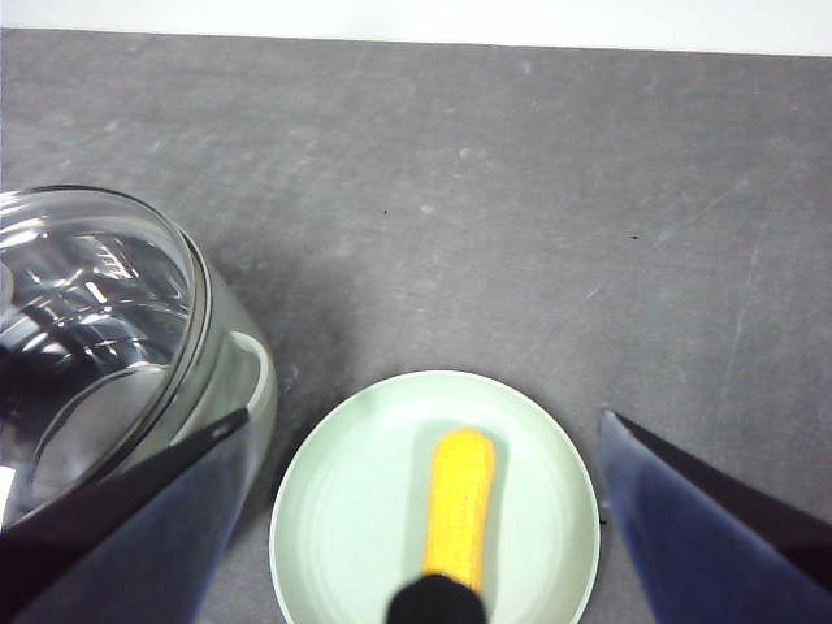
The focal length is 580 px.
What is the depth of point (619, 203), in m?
0.53
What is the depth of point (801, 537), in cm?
8.0
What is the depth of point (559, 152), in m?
0.58
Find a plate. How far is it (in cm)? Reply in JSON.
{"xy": [351, 521], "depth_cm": 38.3}
